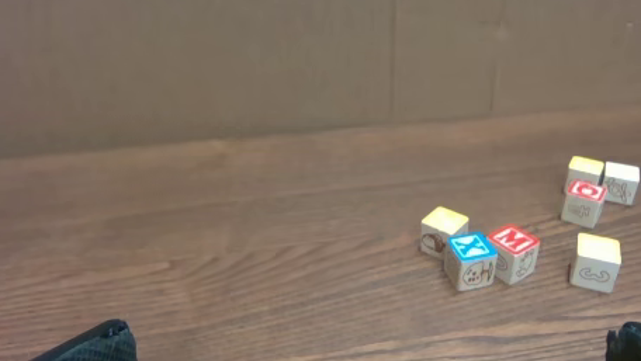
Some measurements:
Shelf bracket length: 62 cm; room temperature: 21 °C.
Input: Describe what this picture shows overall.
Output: Several small toy blocks sit on the right side of a brown wood-grain surface, with coloured faces on top and pictures on their sides. A plain brown panel that looks like cardboard stands behind them. Dark tips, probably the gripper's, show at the lower left and lower right edges.
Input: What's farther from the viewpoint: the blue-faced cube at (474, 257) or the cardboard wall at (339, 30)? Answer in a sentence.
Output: It would be the cardboard wall.
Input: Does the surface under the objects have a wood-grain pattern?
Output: Yes, the surface has a wood-grain pattern.
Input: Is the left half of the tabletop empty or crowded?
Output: The left half of the tabletop is empty apart from a dark tip at the bottom edge.
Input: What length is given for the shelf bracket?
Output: The shelf bracket is given as 62 cm long.
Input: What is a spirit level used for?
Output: A spirit level is used to check whether a surface is perfectly horizontal or vertical.
